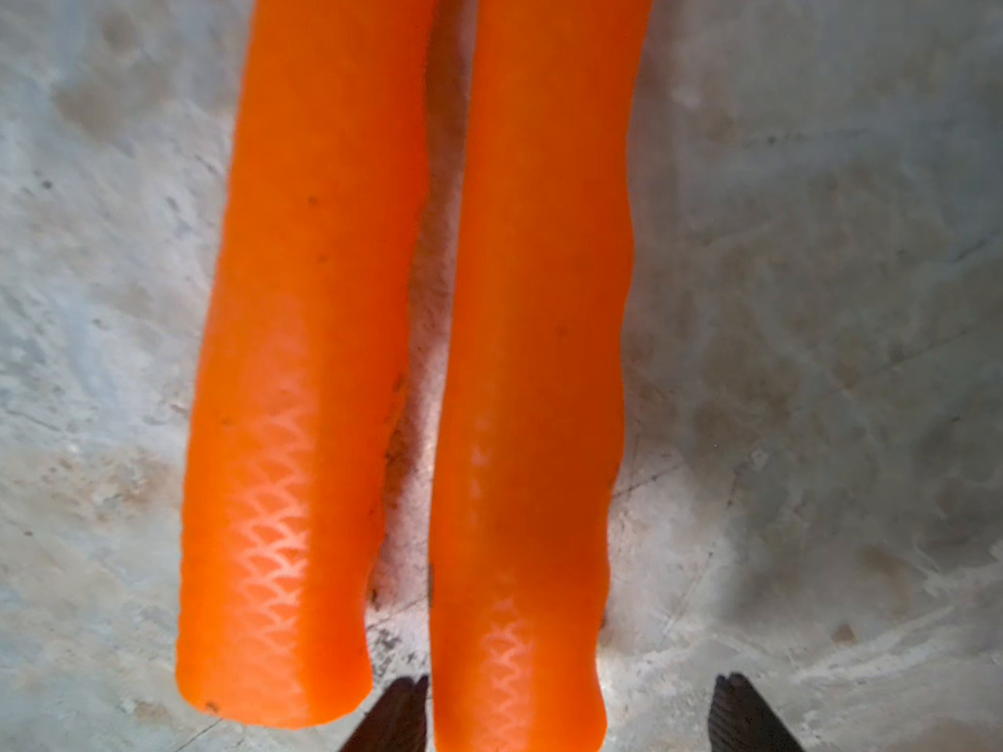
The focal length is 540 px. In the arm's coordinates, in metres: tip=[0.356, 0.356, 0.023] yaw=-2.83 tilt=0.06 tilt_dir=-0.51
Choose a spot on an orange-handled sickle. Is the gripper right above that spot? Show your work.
Orange-handled sickle: pixel (530, 445)
Going straight down, the gripper lands at: (561, 706)
Offset right in the image ≈ -0.004 m
Offset up in the image ≈ 0.049 m
Image right, in the arm's axes = (cos(yaw), sin(yaw)) = (cos(-2.83), sin(-2.83)) = (-0.952, -0.307)
Image up, in the arm's axes = (-sin(yaw), cos(yaw)) = (0.307, -0.952)
Move = offset right × image right + offset up × image up = -0.004 × (-0.952, -0.307) + 0.049 × (0.307, -0.952) = (0.019, -0.045) m
Target = tip + move = (0.356, 0.356) + (0.019, -0.045) = (0.375, 0.311) m
Length of the move = √(0.019² + (-0.045)²) = 0.049 m
Lined up (within 0.02 m)? 0.049 ≥ 0.02, so no
